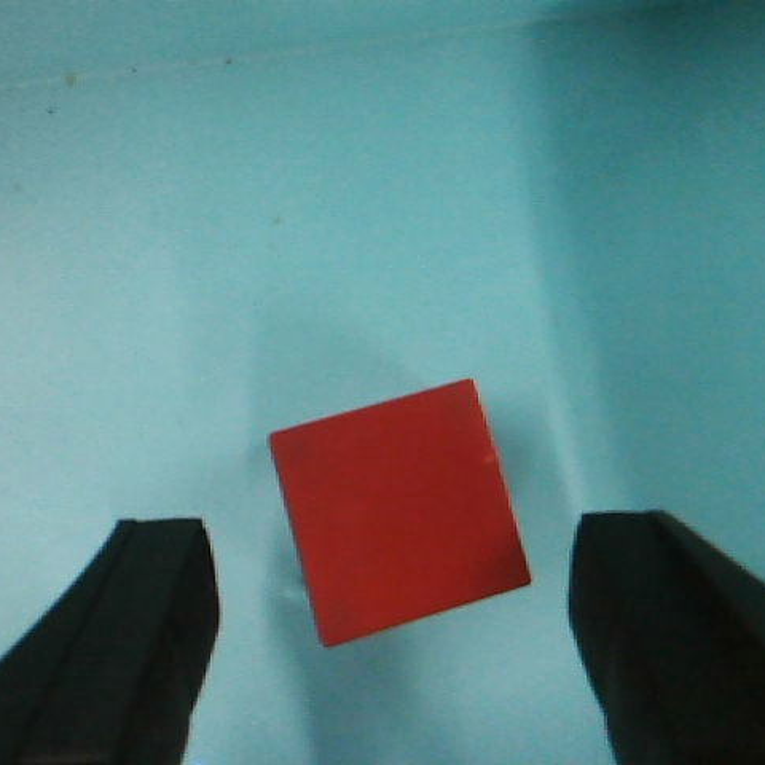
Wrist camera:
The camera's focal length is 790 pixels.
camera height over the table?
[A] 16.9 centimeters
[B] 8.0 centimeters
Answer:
A
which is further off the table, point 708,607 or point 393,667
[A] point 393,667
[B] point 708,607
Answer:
B
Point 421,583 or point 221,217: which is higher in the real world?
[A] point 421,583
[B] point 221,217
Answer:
A
